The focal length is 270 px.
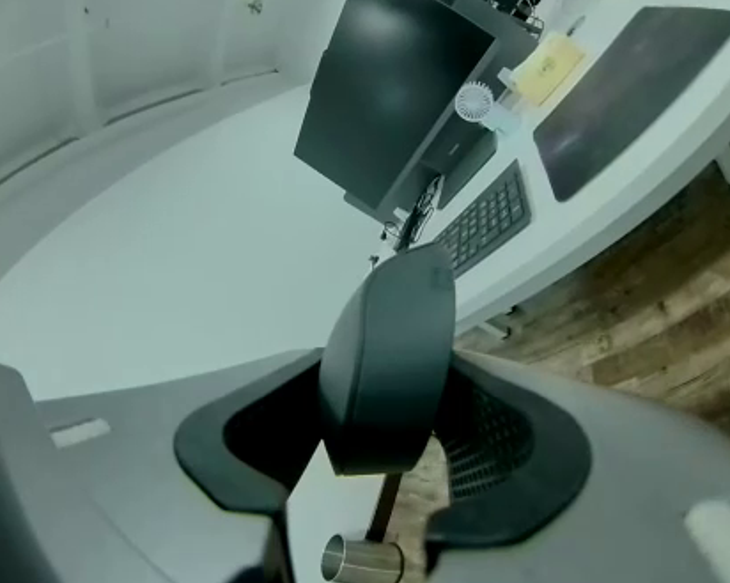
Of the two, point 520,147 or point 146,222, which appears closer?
point 520,147

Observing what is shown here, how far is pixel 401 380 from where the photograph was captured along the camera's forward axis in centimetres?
8.6

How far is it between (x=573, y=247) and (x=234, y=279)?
5.537 feet

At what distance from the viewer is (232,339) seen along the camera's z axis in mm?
1441

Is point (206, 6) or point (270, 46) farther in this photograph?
point (270, 46)

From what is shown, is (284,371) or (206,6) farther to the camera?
(206,6)

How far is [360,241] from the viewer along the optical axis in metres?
1.974

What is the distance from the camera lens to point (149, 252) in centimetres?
145.4

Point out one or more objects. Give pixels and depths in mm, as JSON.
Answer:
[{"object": "keyboard", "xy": [486, 218], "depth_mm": 332}, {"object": "mouse", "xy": [388, 339], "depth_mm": 85}]

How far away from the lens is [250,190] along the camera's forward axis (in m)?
1.894

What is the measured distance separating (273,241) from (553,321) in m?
1.668

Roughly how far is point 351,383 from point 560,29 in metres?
0.787

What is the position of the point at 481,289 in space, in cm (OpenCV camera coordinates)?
(13.6, 0.2, 30.2)

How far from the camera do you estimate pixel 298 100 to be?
8.868ft

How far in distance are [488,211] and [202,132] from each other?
109.27 inches

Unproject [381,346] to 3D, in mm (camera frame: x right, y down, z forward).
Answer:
(5, 17, 85)

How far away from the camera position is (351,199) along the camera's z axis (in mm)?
965

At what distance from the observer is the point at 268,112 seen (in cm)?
241.9
